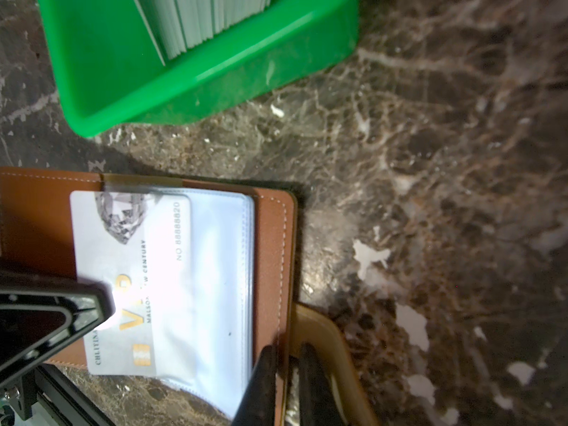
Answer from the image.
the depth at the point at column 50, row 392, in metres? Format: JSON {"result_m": 0.224}
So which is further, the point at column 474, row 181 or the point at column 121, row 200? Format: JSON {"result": "point at column 121, row 200"}
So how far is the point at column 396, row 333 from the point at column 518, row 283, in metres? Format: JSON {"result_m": 0.036}
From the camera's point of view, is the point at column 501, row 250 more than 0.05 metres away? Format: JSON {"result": true}
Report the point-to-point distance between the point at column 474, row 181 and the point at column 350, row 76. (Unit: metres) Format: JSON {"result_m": 0.046}
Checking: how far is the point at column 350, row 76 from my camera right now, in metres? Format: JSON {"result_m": 0.077}
